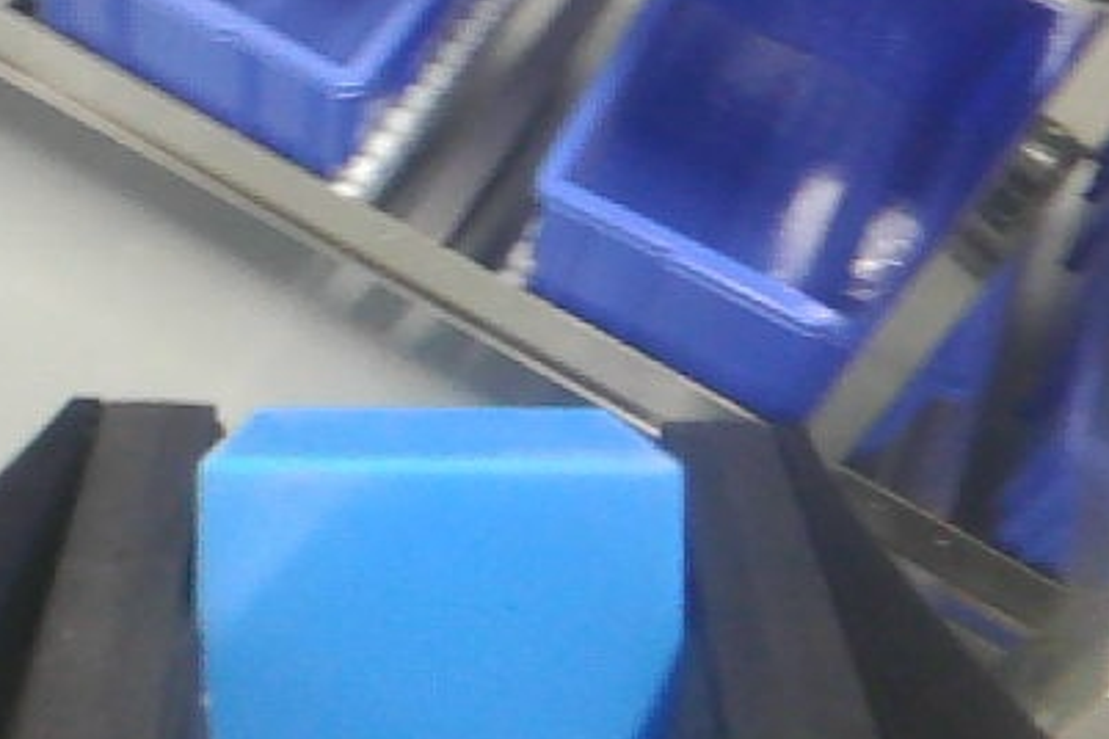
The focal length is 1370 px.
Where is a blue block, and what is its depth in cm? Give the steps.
Pixel: (440, 594)
Edges: (208, 674), (671, 674)
Apparent size = 671 - 208 = 463 px
Real size ≈ 3.2 cm
Distance from the camera = focal length * real size / apparent size = 1370 * 3.2 / 463 = 9.5 cm
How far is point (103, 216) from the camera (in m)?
1.126
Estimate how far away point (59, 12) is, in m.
1.238
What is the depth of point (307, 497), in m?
0.097
